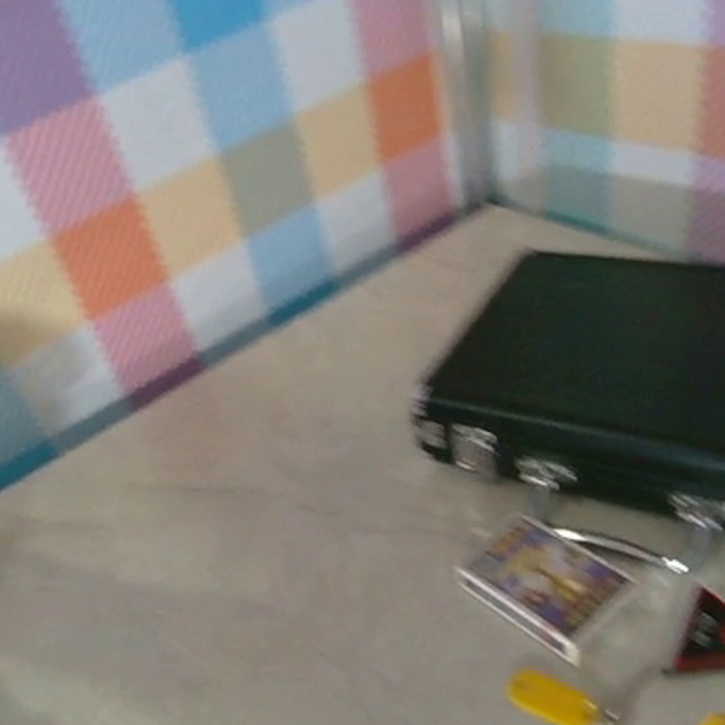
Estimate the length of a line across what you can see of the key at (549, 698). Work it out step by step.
Actual size: about 4.6 cm
Opposite edges: (514, 681), (597, 722)
Size in pixels = sqrt((597 - 514)^2 + (722 - 681)^2) = 93 px
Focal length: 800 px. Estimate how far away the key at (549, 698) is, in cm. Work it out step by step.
Distance = focal length * actual size / size in pixels = 800 * 4.6 / 93 = 39.6 cm
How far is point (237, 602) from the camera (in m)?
0.536
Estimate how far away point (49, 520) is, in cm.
65.9
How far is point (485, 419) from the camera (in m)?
0.515
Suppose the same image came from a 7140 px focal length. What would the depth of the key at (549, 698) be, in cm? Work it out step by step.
Distance = focal length * actual size / size in pixels = 7140 * 4.6 / 93 = 353.2 cm
